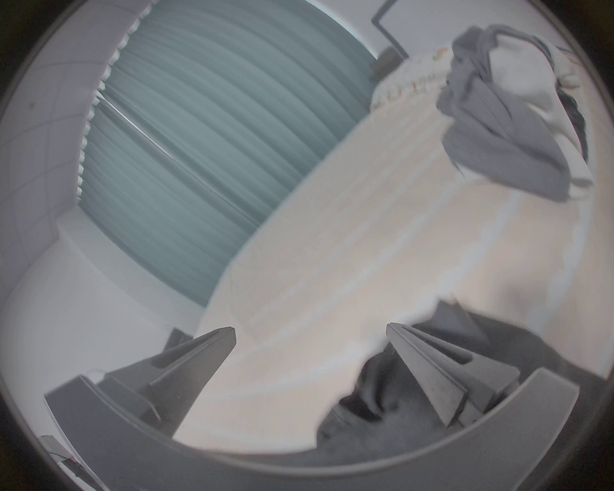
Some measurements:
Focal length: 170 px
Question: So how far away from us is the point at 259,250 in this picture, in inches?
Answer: The point at 259,250 sits about 28.7in away.

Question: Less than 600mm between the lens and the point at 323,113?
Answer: no

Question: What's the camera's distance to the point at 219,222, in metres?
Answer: Looks like 1.440m.

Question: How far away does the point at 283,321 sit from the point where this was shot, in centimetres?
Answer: Roughly 27.1cm from the viewpoint.

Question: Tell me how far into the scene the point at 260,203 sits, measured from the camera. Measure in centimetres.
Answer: It's roughly 137.7cm from the lens.

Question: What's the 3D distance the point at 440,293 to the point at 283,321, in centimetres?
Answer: About 23.8cm.

